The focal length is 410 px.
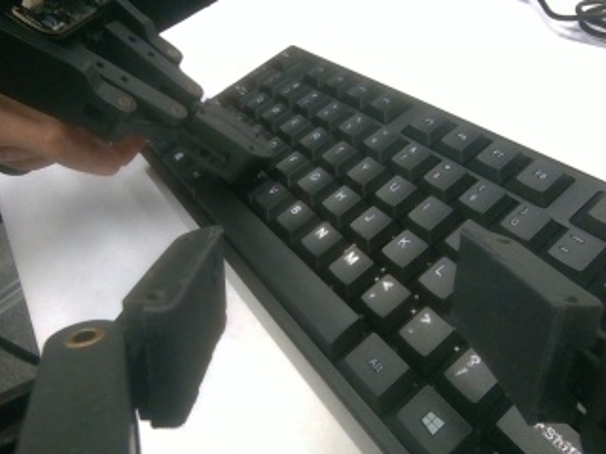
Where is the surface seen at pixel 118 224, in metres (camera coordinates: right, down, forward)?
(-0.108, -0.002, 0.240)

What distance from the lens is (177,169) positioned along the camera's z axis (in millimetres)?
230

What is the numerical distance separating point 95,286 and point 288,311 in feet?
0.382

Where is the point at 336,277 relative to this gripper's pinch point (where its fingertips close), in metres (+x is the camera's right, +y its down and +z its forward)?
(0.004, 0.013, 0.046)

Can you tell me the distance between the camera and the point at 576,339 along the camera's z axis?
0.066m

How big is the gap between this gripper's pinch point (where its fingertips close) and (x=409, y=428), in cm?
5.8

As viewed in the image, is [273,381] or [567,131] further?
[567,131]

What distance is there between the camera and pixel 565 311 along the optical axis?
6.4 centimetres

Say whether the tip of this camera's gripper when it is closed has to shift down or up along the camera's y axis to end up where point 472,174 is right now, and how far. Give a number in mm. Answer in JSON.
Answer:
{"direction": "up", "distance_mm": 29}

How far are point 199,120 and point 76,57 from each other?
0.054 meters

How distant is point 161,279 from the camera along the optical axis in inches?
2.89

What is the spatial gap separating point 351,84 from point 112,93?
0.129 metres

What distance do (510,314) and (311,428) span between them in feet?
0.312

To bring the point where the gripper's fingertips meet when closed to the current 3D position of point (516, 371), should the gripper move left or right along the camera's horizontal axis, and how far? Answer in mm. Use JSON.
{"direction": "right", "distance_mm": 30}

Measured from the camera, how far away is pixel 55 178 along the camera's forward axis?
0.941 feet

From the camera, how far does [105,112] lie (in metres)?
0.163

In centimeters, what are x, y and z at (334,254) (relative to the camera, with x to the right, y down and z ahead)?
(1.3, 1.1, 16.8)

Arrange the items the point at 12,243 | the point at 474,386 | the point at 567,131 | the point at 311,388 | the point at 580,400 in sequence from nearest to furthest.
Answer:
the point at 580,400
the point at 474,386
the point at 311,388
the point at 567,131
the point at 12,243

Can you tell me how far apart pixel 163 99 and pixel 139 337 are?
141 millimetres

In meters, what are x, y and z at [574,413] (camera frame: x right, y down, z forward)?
(0.046, 0.031, 0.069)

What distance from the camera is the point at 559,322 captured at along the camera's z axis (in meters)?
0.065

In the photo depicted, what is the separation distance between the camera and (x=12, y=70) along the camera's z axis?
152 millimetres

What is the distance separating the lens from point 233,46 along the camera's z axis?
1.145ft

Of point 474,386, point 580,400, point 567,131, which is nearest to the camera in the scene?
point 580,400

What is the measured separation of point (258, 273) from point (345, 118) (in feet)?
0.324

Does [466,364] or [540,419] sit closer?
[540,419]

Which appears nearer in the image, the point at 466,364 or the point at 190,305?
the point at 190,305
